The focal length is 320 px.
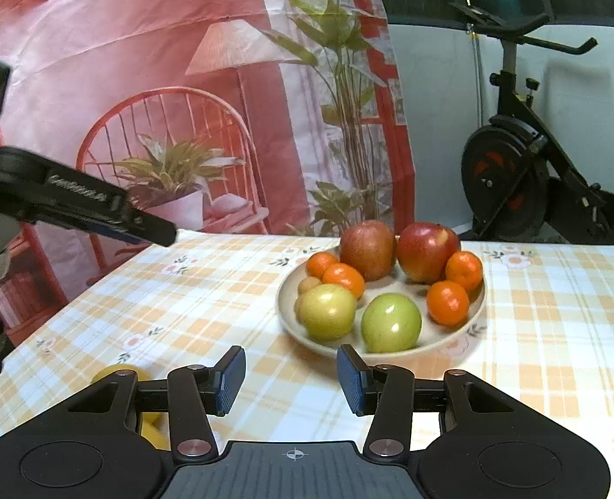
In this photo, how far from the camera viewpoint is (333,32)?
0.730 metres

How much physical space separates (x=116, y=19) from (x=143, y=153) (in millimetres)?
326

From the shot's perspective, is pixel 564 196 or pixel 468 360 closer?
pixel 468 360

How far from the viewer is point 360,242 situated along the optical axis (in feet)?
1.044

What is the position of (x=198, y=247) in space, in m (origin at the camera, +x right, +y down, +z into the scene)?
(-0.185, -0.005, 0.540)

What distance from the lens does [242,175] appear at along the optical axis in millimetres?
739

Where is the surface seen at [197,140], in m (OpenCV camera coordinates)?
(-0.235, -0.242, 0.659)

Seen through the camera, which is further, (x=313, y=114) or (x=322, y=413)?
(x=313, y=114)

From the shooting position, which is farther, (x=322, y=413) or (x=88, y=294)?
(x=88, y=294)

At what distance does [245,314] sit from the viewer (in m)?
0.333

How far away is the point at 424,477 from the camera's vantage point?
0.045m

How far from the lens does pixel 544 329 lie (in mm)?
219

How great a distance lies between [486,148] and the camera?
111.9 cm

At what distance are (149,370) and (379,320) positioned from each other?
8.55 inches

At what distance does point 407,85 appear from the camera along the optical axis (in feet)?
3.921

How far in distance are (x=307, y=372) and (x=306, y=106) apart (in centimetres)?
69.3

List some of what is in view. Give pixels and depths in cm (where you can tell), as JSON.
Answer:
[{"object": "yellow checked tablecloth", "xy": [228, 302], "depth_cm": 36.1}, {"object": "green apple", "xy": [390, 323], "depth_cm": 22.0}, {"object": "yellow fruit", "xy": [140, 372]}, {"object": "yellow-green apple", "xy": [328, 311], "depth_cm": 24.7}, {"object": "cream plate", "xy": [433, 338]}]

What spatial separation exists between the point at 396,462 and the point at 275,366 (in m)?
0.215
